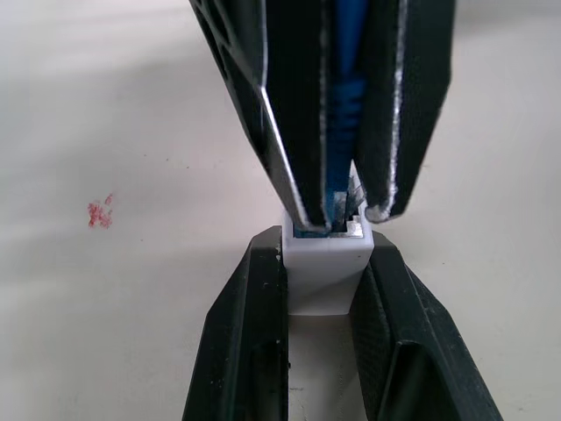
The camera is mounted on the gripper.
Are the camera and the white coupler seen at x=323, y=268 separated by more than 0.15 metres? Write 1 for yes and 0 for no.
0

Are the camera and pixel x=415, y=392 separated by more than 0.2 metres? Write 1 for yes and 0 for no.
0

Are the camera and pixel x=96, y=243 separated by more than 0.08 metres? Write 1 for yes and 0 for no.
1

